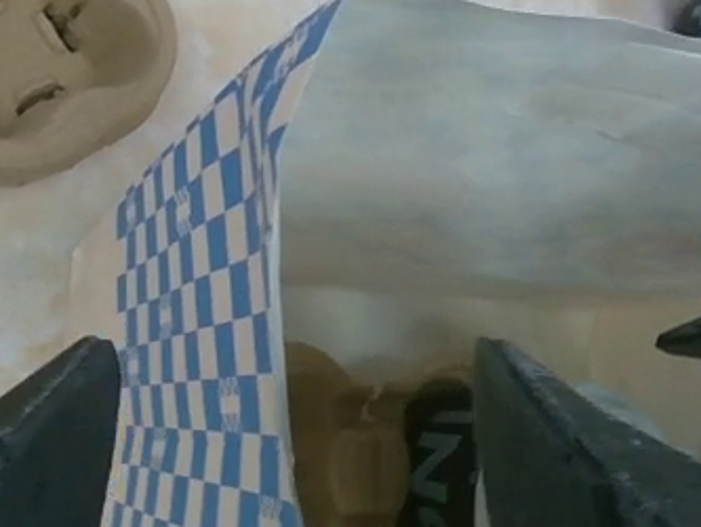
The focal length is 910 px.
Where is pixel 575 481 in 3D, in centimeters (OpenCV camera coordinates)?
(2.3, 2.3, 9.7)

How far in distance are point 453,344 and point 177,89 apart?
0.603 ft

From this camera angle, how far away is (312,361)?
1.247 ft

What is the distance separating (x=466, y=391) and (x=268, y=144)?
28.1cm

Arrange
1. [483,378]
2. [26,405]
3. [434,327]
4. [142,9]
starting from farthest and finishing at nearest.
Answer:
[434,327] → [142,9] → [483,378] → [26,405]

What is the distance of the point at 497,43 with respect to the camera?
161mm

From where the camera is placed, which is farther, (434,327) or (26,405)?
(434,327)

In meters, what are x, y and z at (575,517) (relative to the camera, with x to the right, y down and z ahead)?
(0.024, 0.027, 0.098)

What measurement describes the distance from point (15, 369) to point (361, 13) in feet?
0.899

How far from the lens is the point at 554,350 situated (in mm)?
490

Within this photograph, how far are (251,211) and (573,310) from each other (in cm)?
36.1

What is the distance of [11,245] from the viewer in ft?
1.228

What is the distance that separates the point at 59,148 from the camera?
320mm

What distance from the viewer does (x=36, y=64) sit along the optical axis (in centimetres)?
36.3

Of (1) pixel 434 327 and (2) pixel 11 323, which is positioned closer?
(2) pixel 11 323

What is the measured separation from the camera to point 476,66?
16.9 cm

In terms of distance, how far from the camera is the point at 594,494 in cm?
9.1
